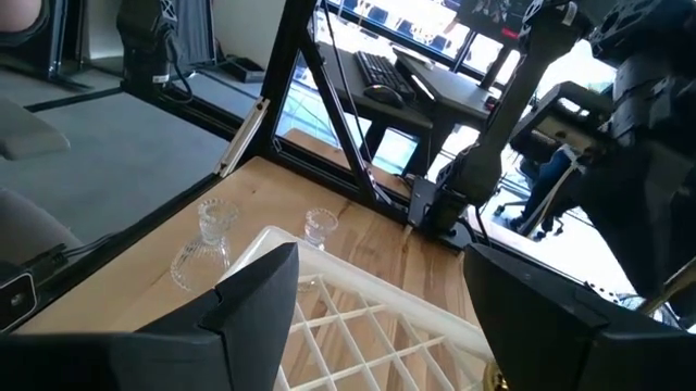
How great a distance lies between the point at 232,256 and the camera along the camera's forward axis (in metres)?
0.429

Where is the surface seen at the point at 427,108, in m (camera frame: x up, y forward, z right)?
(0.271, 1.092, 0.227)

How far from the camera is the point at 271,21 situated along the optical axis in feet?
10.336

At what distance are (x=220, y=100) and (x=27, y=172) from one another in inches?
55.43

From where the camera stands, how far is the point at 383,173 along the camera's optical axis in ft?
2.569

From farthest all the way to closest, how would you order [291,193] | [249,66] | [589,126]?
[249,66] → [291,193] → [589,126]

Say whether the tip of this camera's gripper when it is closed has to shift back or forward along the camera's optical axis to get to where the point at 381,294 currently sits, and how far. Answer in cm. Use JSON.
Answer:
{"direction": "forward", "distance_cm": 14.6}

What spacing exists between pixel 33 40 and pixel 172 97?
215.4 centimetres

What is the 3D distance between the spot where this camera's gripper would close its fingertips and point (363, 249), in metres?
0.438

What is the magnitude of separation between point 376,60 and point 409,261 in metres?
1.022

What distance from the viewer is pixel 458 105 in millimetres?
1048

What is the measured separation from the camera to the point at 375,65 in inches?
49.90

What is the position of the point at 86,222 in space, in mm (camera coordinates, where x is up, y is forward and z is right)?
(-105, 1357, -1048)

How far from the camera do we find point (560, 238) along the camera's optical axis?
3239 millimetres

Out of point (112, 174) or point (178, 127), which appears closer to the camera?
point (112, 174)

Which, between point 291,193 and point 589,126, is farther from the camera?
point 291,193

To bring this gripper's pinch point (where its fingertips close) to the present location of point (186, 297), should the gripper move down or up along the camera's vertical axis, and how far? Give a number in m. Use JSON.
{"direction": "down", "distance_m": 0.087}

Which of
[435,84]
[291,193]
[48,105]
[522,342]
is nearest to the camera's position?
[522,342]

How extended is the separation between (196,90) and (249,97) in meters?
0.420

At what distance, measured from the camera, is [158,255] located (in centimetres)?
38.8

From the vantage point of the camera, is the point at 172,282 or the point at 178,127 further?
the point at 178,127

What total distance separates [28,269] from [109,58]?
113.87 inches

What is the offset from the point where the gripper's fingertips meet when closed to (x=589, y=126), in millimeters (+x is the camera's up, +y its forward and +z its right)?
(61, 105, 134)

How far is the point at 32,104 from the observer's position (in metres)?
1.813

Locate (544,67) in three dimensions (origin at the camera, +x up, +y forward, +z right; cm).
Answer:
(18.3, 50.1, 27.2)

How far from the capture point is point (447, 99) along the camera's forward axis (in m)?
1.053

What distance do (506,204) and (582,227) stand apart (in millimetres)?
944
